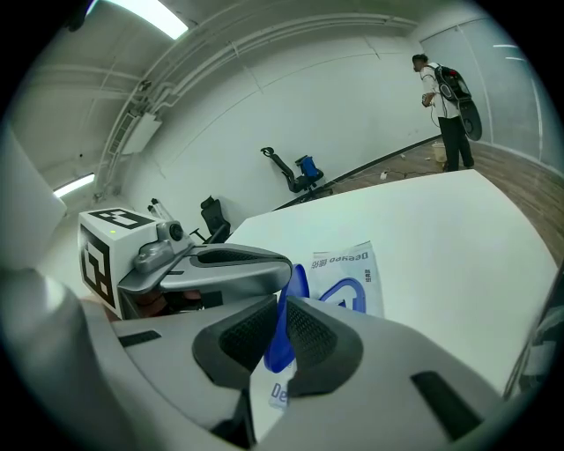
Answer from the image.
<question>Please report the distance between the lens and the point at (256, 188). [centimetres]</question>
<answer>234.4 centimetres.</answer>
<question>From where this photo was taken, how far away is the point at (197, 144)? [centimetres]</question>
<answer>190.7 centimetres.</answer>
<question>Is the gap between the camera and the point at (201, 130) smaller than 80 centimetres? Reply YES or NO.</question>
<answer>NO.</answer>
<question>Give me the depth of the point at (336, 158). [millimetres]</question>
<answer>2103 millimetres.</answer>
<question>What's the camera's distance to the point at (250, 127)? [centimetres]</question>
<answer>183.3 centimetres.</answer>
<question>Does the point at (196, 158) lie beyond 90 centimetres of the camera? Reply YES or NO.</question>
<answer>YES.</answer>
